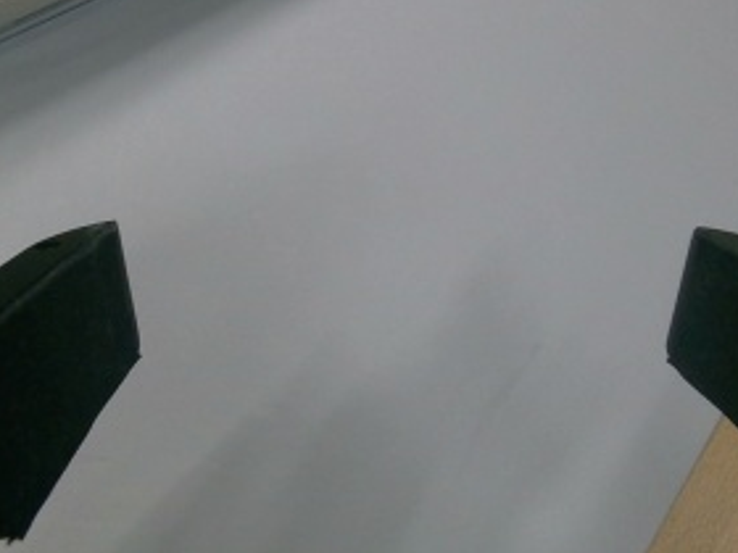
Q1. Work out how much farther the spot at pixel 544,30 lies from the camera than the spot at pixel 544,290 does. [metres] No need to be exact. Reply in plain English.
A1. Relative to the camera, the spot at pixel 544,30 is deeper than the spot at pixel 544,290 by 0.06 metres.

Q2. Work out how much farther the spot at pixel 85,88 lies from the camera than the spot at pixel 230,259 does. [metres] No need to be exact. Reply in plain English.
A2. Relative to the camera, the spot at pixel 85,88 is deeper than the spot at pixel 230,259 by 0.03 metres.

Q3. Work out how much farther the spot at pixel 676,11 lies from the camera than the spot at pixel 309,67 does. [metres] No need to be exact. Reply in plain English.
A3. Relative to the camera, the spot at pixel 676,11 is deeper than the spot at pixel 309,67 by 0.03 metres.

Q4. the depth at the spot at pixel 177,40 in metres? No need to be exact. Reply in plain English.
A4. The spot at pixel 177,40 sits 0.21 metres from the camera.

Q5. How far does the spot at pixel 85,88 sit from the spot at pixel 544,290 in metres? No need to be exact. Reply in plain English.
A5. In the real scene, the spot at pixel 544,290 and the spot at pixel 85,88 are separated by 0.16 metres, point to point.

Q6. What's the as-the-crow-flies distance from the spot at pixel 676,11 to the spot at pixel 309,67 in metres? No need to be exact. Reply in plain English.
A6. In the real scene, the spot at pixel 676,11 and the spot at pixel 309,67 are separated by 0.16 metres, point to point.

